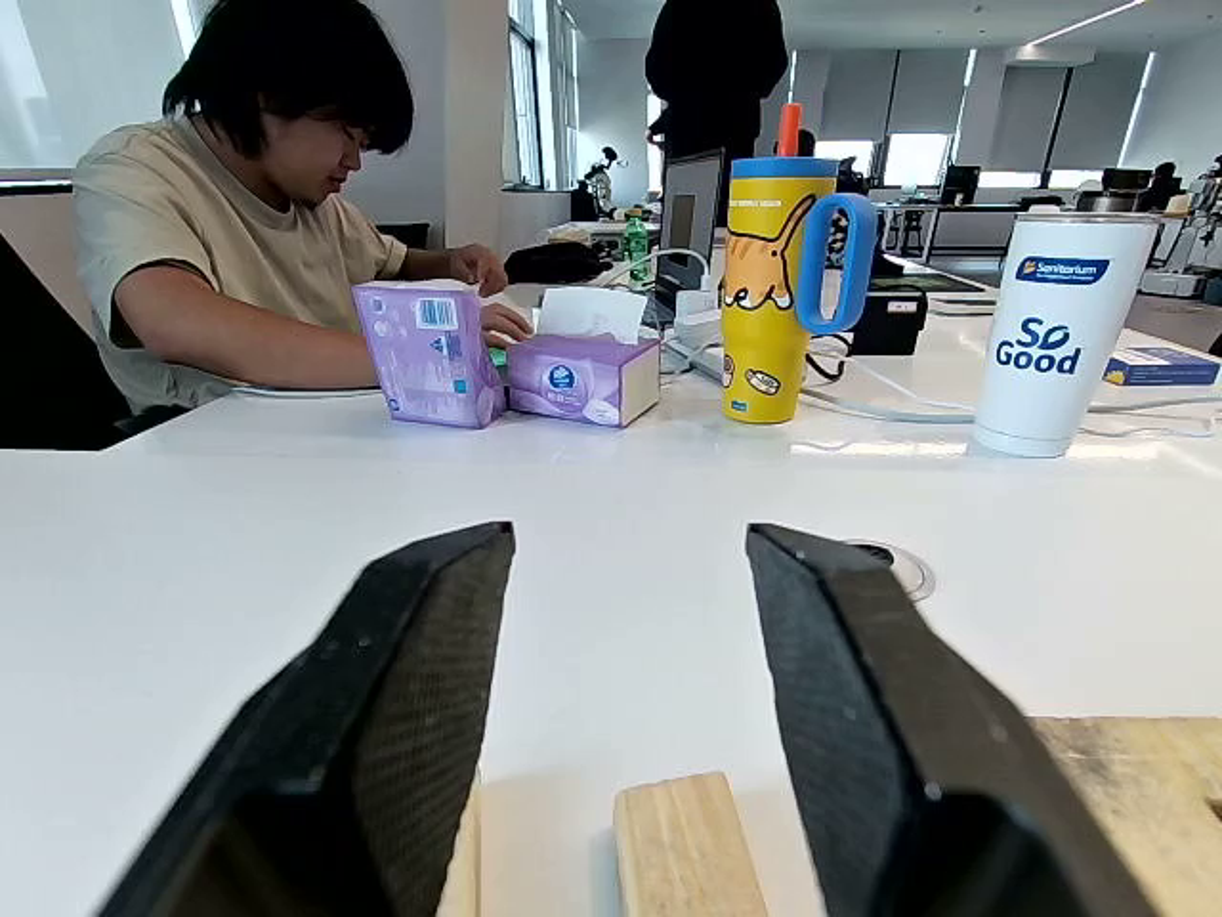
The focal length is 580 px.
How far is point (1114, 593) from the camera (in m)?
0.295
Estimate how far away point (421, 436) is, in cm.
50.6
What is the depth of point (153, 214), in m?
0.641
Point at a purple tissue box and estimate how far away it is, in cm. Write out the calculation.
Location: (592, 381)
Opposite edges: (508, 379), (658, 383)
Size in pixels = sqrt((658 - 508)^2 + (383 - 379)^2) = 150 px
Physical size ≈ 14.3 cm
Distance from the camera = focal length * physical size / size in pixels = 580 * 14.3 / 150 = 55.3 cm
